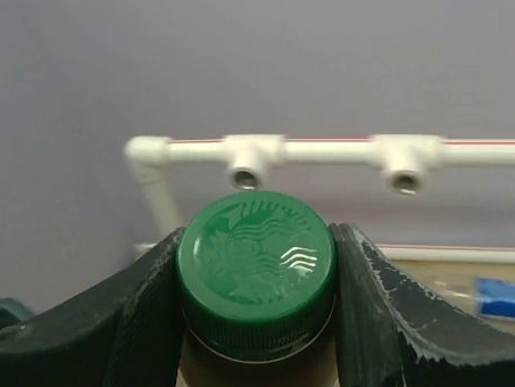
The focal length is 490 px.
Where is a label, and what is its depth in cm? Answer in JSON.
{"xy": [507, 299], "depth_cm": 69.6}
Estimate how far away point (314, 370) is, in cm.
11.8
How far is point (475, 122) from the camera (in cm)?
67.0
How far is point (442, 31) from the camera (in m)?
0.602
